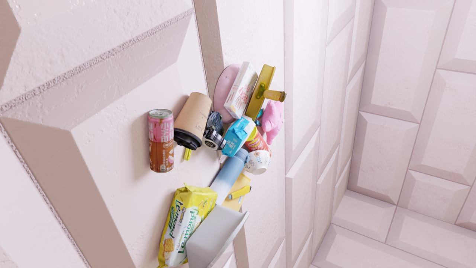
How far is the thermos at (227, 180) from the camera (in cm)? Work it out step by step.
Opposite edges: (247, 151), (215, 203)
Actual size across the view ~ 20.5 cm
Size in pixels = sqrt((247 - 215)**2 + (203 - 151)**2) = 61 px
Focal length ~ 340 px
Distance from the camera = focal length * actual size / size in pixels = 340 * 20.5 / 61 = 114.3 cm
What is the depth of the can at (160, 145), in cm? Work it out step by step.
Opposite edges: (160, 109), (161, 173)
Actual size across the view ~ 15.2 cm
Size in pixels = sqrt((161 - 160)**2 + (173 - 109)**2) = 64 px
Distance from the camera = focal length * actual size / size in pixels = 340 * 15.2 / 64 = 80.8 cm
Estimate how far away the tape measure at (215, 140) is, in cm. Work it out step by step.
Opposite edges: (203, 134), (223, 147)
Actual size across the view ~ 7.0 cm
Size in pixels = sqrt((223 - 203)**2 + (147 - 134)**2) = 24 px
Distance from the camera = focal length * actual size / size in pixels = 340 * 7.0 / 24 = 99.2 cm
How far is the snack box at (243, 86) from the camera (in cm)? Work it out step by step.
Opposite edges: (251, 65), (231, 115)
Actual size across the view ~ 16.3 cm
Size in pixels = sqrt((251 - 231)**2 + (115 - 65)**2) = 54 px
Distance from the camera = focal length * actual size / size in pixels = 340 * 16.3 / 54 = 102.6 cm
